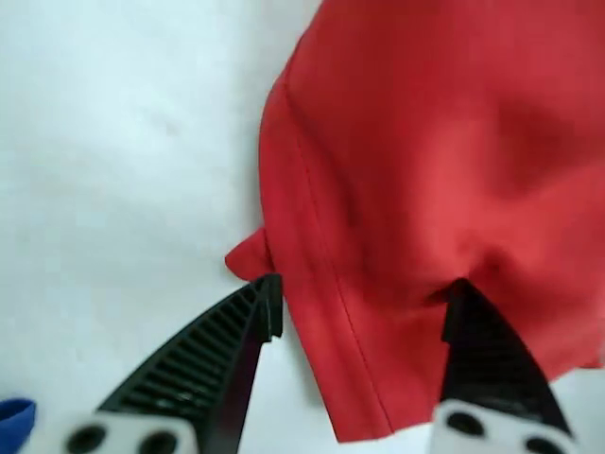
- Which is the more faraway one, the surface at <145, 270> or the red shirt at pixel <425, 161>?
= surface at <145, 270>
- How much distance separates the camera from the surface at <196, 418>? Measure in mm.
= 81
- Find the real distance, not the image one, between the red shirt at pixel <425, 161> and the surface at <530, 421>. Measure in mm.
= 68
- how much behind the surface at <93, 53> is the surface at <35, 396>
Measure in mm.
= 35
